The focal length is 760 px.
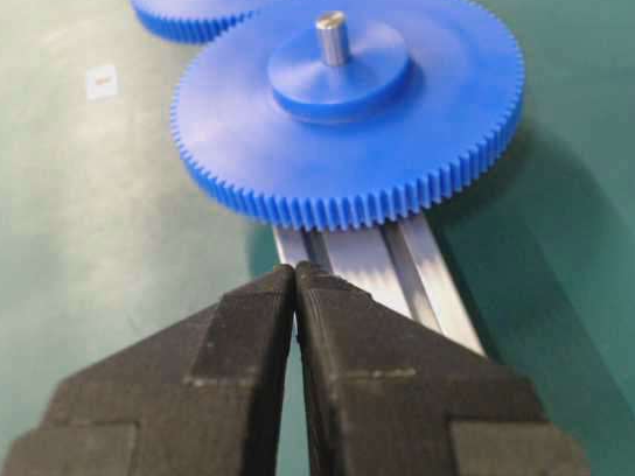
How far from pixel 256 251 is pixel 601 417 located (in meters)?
0.16

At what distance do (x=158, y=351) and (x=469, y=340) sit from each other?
0.19 metres

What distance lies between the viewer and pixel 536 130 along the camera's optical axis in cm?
36.2

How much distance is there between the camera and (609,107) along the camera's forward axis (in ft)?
1.19

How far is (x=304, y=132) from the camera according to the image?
307 millimetres

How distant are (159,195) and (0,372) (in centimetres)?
11.3

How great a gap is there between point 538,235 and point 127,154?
0.710 feet

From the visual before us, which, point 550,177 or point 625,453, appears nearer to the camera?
point 625,453

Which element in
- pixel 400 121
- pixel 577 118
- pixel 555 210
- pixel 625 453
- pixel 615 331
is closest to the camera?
pixel 625 453

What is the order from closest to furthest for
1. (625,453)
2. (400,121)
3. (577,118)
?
(625,453) → (400,121) → (577,118)

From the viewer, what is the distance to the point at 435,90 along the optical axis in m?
0.31

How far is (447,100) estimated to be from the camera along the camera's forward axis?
0.30 metres

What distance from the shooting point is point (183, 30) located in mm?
388

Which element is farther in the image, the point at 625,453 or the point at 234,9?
the point at 234,9

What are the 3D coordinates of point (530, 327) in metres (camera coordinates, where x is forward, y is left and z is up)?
(0.287, -0.081, -0.034)

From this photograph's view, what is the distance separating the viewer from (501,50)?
321 mm

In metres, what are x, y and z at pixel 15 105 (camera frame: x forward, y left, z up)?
(0.457, 0.182, 0.080)

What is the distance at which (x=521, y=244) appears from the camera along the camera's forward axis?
31.6cm

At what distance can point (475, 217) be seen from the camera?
1.084 feet

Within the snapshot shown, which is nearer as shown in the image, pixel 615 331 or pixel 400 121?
pixel 615 331

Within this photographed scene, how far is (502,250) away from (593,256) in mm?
35

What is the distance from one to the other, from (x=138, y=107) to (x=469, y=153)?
221 mm

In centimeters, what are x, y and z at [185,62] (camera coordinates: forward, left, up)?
(45.6, 7.9, 10.5)
